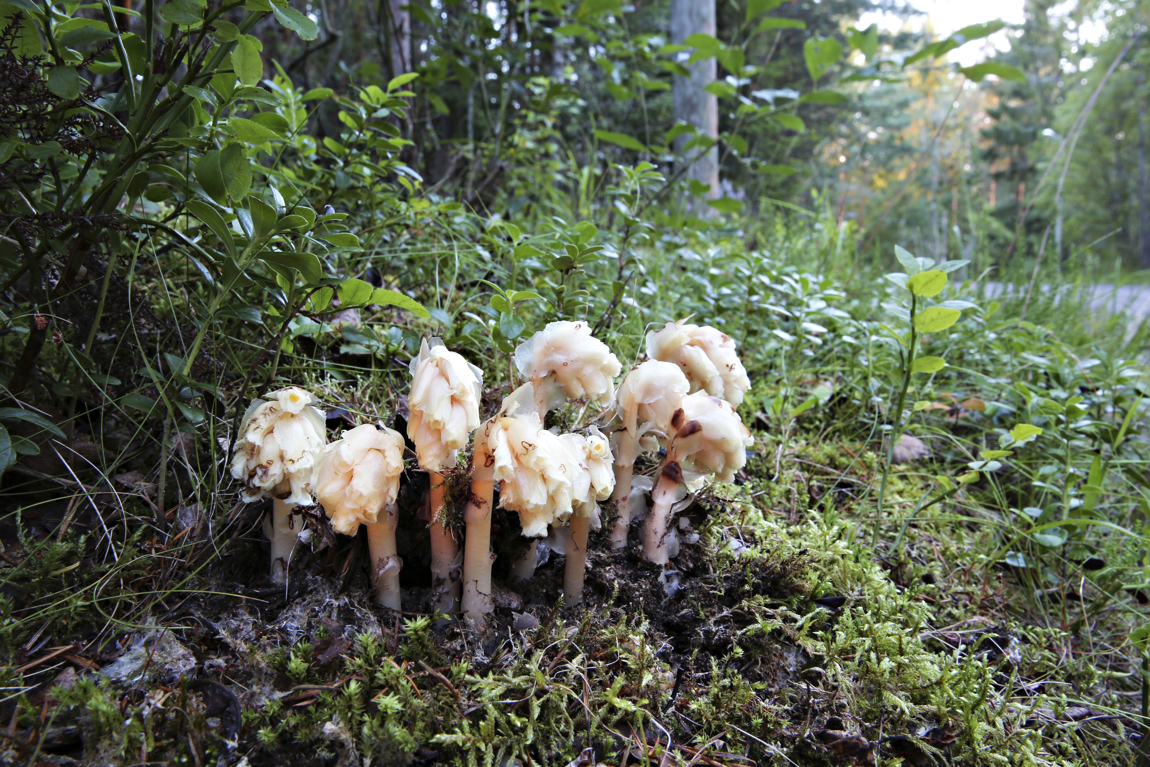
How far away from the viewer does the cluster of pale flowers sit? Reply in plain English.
Maybe 21.1cm.
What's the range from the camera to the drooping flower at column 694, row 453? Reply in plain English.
The depth is 24.3cm.
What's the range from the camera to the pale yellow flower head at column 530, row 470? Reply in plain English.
20.9cm, roughly.
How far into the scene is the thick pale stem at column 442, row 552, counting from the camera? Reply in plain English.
Somewhere near 24.0cm.
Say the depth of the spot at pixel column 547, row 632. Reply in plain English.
Somewhere near 23.2cm.
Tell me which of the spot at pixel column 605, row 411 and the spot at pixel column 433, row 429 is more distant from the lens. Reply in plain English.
I'd go with the spot at pixel column 605, row 411.
